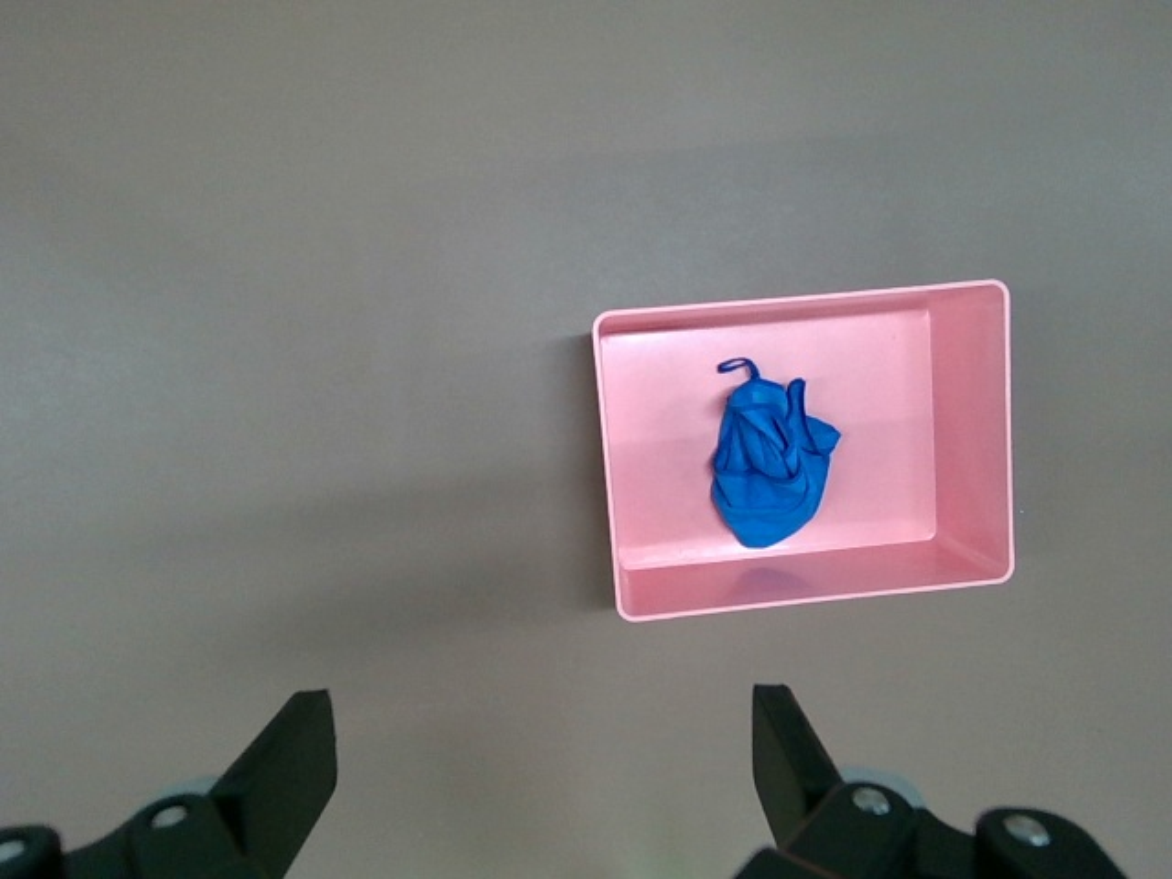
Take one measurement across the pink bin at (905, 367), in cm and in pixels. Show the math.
True span ≈ 32.9 cm
Edges: (607, 467), (1009, 433)
Span in pixels = √((1009 - 607)² + (467 - 433)²) = 403 px
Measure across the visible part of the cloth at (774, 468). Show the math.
True span ≈ 14.3 cm
Edges: (770, 544), (780, 385)
Span in pixels = √((780 - 770)² + (544 - 385)²) = 159 px
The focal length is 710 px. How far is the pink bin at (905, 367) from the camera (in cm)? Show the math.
Distance from the camera = focal length · true span / span in pixels = 710 · 32.9 / 403 = 58.0 cm
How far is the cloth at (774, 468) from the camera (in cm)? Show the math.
Distance from the camera = focal length · true span / span in pixels = 710 · 14.3 / 159 = 63.9 cm
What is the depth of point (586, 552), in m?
0.648
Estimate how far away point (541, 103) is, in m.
0.597
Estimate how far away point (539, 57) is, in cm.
59.3
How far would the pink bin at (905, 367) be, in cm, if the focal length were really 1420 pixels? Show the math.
Distance from the camera = focal length · true span / span in pixels = 1420 · 32.9 / 403 = 115.9 cm
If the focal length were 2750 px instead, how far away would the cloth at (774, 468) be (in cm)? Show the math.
Distance from the camera = focal length · true span / span in pixels = 2750 · 14.3 / 159 = 247.3 cm
